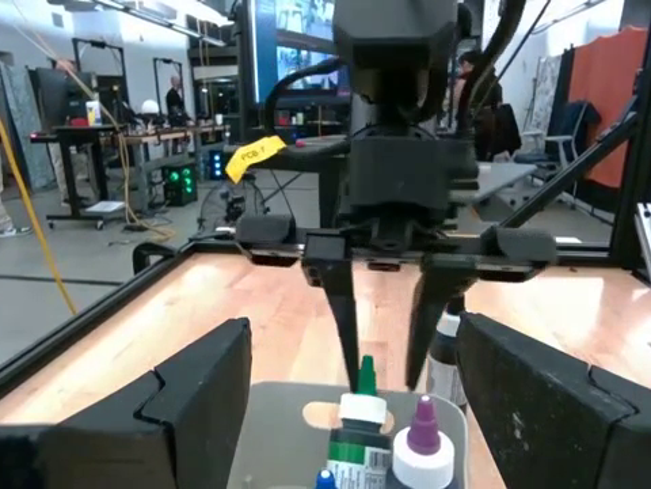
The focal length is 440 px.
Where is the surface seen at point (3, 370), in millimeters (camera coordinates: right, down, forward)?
(-304, 118, 398)

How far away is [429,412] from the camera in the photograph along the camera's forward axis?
20.3cm

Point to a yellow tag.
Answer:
(254, 156)

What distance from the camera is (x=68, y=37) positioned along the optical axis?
4.492m

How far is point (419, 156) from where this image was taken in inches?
8.46

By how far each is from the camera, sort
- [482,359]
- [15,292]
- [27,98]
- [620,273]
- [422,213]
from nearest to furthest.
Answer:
[482,359], [422,213], [620,273], [15,292], [27,98]

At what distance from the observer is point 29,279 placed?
284.8 centimetres

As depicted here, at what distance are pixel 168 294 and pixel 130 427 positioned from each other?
0.594 m

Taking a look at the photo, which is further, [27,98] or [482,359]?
[27,98]

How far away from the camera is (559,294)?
2.036 ft

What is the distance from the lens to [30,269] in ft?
9.830

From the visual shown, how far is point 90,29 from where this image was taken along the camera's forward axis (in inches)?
179.75

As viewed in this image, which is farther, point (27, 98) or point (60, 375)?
point (27, 98)

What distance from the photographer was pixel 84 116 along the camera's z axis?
11.942ft

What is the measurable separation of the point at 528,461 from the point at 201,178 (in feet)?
16.638

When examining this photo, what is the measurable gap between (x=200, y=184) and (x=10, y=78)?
201.4cm

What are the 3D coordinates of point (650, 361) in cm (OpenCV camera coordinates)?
(33.0, 11.9, 45.2)

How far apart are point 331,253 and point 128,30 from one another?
5.451 metres
